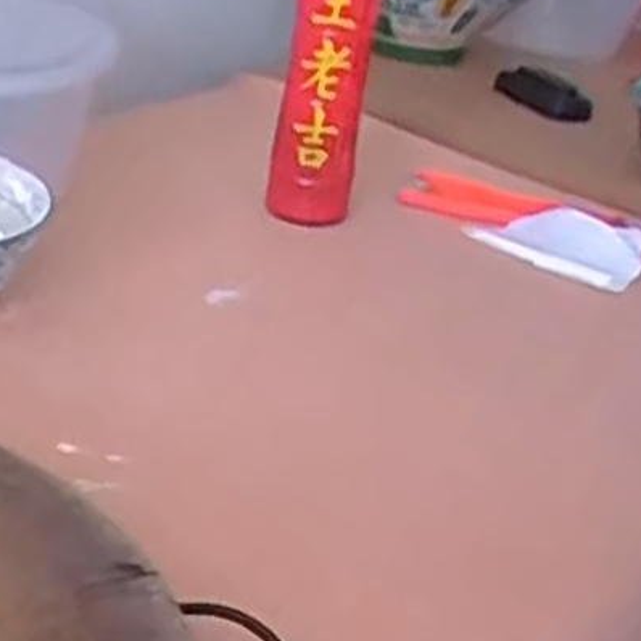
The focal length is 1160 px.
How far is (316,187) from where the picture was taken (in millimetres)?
848

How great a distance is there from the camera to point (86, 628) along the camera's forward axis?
14.94 inches

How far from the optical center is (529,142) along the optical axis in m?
1.07

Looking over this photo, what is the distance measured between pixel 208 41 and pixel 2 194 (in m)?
0.67

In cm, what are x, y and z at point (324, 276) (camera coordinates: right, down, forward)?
(0.2, -3.1, 84.4)

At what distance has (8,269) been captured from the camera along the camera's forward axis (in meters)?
0.62

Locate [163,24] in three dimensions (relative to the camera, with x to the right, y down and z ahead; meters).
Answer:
(-0.176, -0.326, 1.311)

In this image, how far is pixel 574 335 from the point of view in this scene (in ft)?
2.65

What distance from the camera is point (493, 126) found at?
110.4 cm

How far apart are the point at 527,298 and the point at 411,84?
35.9cm

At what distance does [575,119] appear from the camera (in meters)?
1.15

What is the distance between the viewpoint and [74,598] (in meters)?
0.39

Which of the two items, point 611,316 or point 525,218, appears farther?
point 525,218

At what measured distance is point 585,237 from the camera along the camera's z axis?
34.82 inches

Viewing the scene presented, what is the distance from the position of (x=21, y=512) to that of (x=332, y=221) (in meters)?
0.49

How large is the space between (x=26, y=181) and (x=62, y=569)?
34.6 centimetres

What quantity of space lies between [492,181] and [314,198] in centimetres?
18.5

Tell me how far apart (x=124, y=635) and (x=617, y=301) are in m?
0.54

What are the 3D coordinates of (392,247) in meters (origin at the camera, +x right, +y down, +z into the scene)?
(0.052, -0.053, 0.871)
